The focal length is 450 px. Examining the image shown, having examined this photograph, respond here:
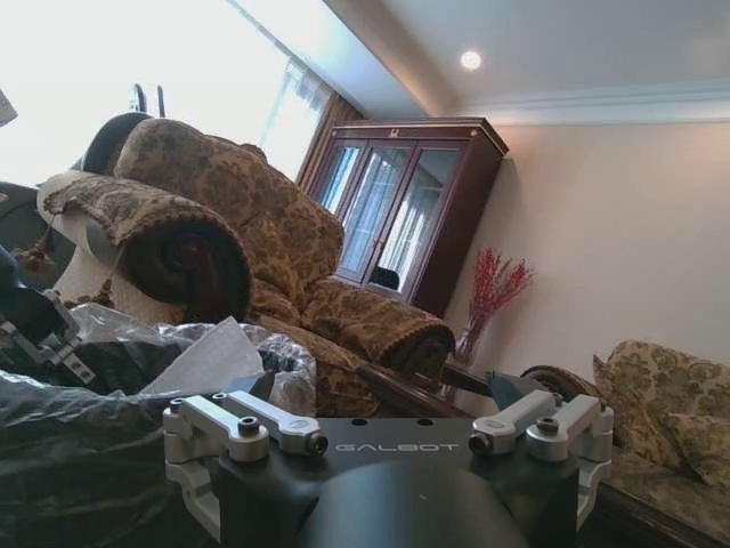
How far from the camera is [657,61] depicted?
244.0cm

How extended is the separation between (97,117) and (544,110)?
2.988 m

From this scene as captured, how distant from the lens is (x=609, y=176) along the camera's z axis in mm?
2660

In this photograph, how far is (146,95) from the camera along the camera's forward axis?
2.306 meters

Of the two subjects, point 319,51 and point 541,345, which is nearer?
point 541,345

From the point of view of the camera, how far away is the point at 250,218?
1.625 meters

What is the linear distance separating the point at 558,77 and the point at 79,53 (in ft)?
9.904

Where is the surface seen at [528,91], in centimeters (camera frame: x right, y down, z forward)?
(121.4, -132.6, 315.6)

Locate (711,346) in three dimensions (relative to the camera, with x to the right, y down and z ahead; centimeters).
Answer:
(167.9, 32.8, 209.6)

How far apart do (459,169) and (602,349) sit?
1.375 metres

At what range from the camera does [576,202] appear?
8.997 ft

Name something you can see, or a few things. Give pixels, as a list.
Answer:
- white paper sheet (211,360)

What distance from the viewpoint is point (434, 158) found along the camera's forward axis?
10.152 feet

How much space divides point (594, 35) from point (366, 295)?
80.22 inches

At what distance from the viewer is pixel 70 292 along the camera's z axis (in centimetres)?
117.0

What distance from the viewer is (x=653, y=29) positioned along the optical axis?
2.262m

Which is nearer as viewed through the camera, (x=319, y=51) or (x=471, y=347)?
(x=471, y=347)
